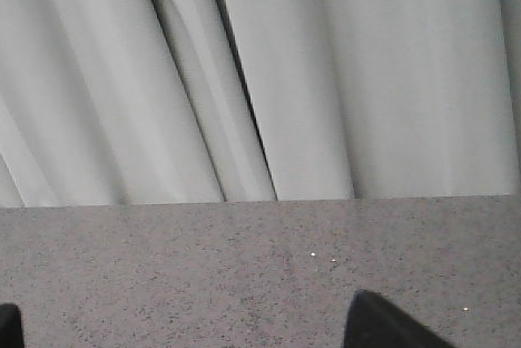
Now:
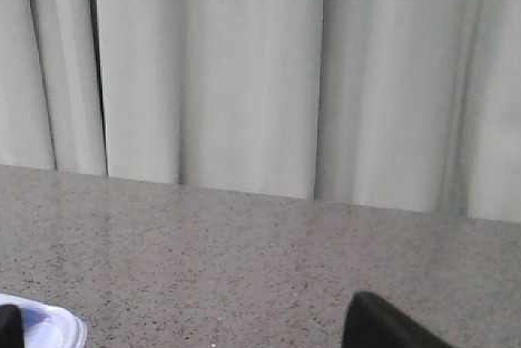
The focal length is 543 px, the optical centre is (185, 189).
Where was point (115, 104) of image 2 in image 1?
[271, 131]
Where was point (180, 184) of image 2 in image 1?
[357, 198]
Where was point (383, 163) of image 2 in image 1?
out of view
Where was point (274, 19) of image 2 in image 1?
[438, 9]
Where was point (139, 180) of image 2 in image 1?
[311, 199]
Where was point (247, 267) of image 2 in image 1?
[458, 305]
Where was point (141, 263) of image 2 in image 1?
[337, 313]
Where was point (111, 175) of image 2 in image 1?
[281, 199]
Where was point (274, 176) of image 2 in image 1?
[467, 175]
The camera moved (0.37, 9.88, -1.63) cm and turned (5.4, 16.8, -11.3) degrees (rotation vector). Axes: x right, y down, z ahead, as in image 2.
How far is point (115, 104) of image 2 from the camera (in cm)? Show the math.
Same point in image 1: (271, 131)
Lens distortion: small
With the camera's turn undone = (271, 131) rotated by (-5.4, -16.8, 11.3) degrees = (116, 185)
Shift in y = 185 − 104 = 81 px
Pixels from centre = 185 − 189 = -4 px
Depth = (focal length × move down − pixels from centre × move ahead) / shift = (543 × 9.88 − (-4) × (-1.63)) / 81 = (5364.84 − 6.52) / 81 = 5358.32 / 81 = 66.2 cm
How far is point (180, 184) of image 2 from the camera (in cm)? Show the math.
Same point in image 1: (357, 198)
Lens distortion: small
With the camera's turn undone = (357, 198) rotated by (-5.4, -16.8, 11.3) degrees = (184, 265)
Shift in y = 265 − 184 = 81 px
Pixels from centre = 265 − 189 = 76 px
Depth = (focal length × move down − pixels from centre × move ahead) / shift = (543 × 9.88 − 76 × (-1.63)) / 81 = (5364.84 − (-123.88)) / 81 = 5488.72 / 81 = 67.8 cm
